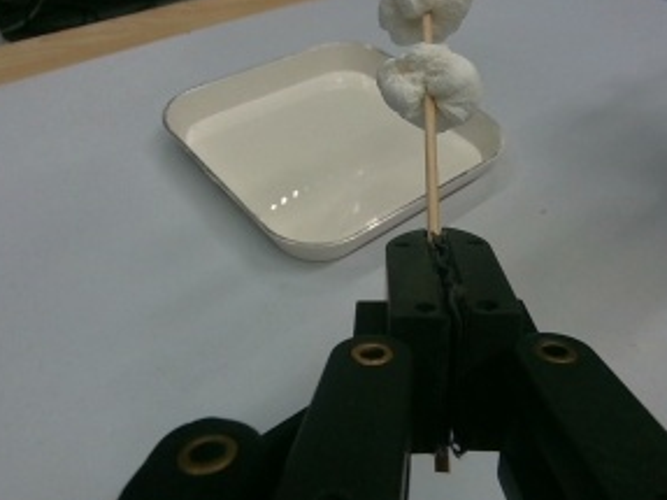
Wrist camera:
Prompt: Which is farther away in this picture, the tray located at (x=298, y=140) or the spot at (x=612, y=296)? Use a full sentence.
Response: Comparing the spot at (x=612, y=296) and the tray located at (x=298, y=140), the more distant object is the tray located at (x=298, y=140).

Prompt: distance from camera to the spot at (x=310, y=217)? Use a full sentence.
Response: In camera coordinates, the spot at (x=310, y=217) has a depth of 259 millimetres.

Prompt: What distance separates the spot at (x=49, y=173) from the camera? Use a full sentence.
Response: In camera coordinates, the spot at (x=49, y=173) has a depth of 287 millimetres.

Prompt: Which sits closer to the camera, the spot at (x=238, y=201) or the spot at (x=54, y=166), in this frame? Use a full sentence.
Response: Of the spot at (x=238, y=201) and the spot at (x=54, y=166), the shallower in depth is the spot at (x=238, y=201).

